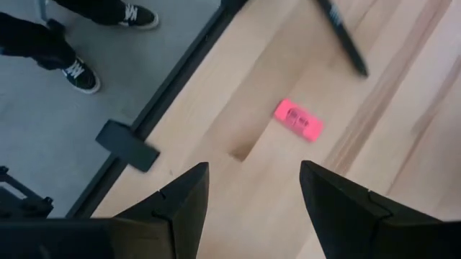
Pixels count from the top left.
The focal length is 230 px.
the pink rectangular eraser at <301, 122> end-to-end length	5 centimeters
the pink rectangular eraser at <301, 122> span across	2 centimeters
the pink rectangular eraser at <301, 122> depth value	23 centimeters
